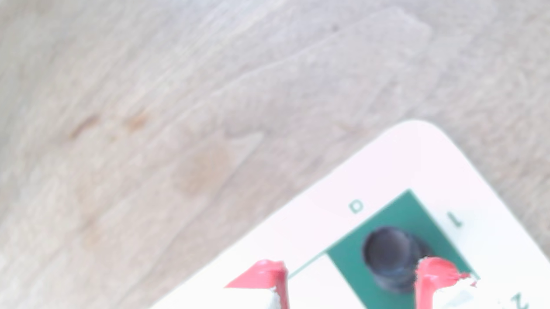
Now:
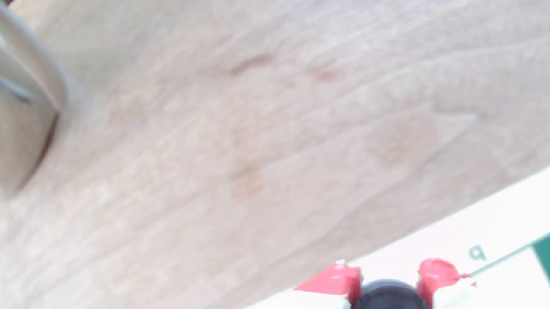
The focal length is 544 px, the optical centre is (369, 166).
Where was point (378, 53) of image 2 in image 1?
[177, 93]
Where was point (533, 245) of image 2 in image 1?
[327, 251]
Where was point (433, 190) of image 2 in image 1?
[230, 213]
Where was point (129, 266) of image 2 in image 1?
out of view
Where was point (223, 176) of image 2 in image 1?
[74, 230]
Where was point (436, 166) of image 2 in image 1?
[231, 190]
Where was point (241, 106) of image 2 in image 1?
[80, 166]
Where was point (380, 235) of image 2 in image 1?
[192, 262]
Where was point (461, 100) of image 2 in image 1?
[248, 121]
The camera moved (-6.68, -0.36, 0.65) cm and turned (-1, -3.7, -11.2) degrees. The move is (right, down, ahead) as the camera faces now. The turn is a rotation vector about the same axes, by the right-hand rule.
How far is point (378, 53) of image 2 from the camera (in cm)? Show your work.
Match in image 1: (177, 93)
Lens distortion: too large to triangulate
Estimated depth: about 22.5 cm
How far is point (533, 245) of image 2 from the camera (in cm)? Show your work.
Match in image 1: (327, 251)
Lens distortion: too large to triangulate
Estimated depth: about 18.6 cm
